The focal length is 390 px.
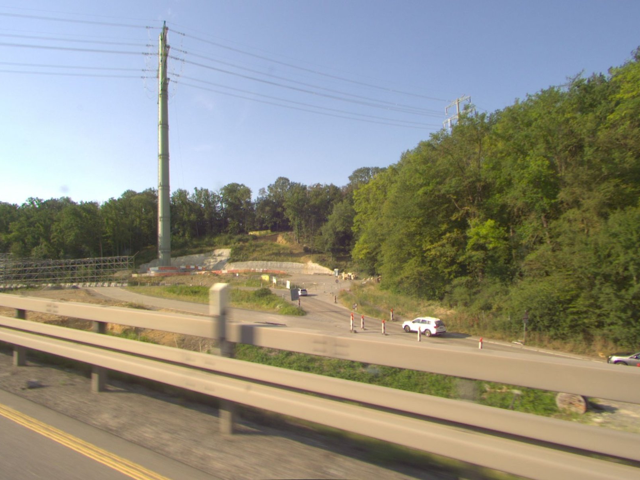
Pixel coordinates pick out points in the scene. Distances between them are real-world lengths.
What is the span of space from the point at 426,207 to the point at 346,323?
17.8 metres

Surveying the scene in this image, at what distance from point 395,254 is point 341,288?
722 inches

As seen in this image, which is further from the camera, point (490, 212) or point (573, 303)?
point (490, 212)

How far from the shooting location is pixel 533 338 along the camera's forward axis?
118 feet

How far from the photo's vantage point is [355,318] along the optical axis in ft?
166

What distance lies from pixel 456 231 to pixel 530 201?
38.8 ft

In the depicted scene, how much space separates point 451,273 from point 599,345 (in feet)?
84.7

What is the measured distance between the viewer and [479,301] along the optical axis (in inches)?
1696

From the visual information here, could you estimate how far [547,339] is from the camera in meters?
35.3

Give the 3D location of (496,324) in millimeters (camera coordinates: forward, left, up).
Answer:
(39466, -17502, -8029)

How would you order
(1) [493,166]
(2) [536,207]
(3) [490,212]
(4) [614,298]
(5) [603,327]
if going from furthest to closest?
(3) [490,212], (1) [493,166], (2) [536,207], (5) [603,327], (4) [614,298]

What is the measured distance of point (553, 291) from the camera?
3485 centimetres

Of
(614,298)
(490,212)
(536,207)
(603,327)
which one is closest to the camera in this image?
(614,298)

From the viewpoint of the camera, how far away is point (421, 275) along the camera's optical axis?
49.6 metres

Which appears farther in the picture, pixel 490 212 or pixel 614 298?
pixel 490 212

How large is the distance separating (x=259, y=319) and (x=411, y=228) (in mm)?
22153

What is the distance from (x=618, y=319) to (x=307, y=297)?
173ft

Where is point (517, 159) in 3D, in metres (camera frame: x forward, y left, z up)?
(40.40, -19.87, 7.78)

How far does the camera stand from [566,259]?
111 feet

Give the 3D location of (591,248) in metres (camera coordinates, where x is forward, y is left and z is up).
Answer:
(31.64, -21.34, -0.68)

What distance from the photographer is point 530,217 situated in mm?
43608

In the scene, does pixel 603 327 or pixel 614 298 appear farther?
pixel 603 327

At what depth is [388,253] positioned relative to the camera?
5369 cm
